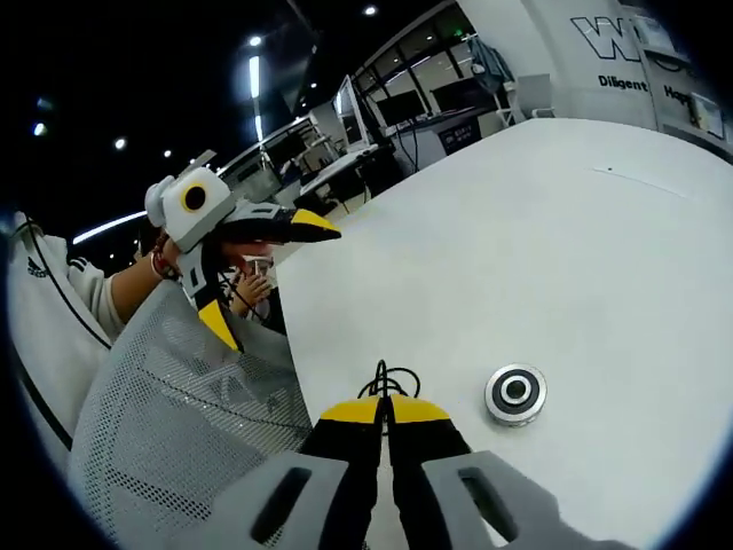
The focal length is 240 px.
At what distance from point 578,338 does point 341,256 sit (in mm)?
378

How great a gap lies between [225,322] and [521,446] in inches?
9.08

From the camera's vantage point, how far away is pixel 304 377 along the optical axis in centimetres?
24.2

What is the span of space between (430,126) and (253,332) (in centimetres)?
209.5

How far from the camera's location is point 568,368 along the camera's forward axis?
0.404 ft

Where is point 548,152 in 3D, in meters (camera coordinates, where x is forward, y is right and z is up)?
(0.396, 0.398, 0.297)

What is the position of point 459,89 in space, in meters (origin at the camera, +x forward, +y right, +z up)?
(2.204, 1.054, 2.409)

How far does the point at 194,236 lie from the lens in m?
0.18

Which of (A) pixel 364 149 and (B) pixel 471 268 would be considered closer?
(B) pixel 471 268

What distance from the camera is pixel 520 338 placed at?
16.4 centimetres

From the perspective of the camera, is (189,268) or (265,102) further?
(265,102)

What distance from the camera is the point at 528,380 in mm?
120

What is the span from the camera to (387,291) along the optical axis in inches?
11.44

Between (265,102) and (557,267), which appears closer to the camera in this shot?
(557,267)

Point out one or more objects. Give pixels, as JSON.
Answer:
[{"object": "ring", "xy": [498, 395]}]

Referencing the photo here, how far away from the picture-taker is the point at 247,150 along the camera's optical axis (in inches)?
152.97

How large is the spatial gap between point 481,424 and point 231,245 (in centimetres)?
28.4

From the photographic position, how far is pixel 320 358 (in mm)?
254
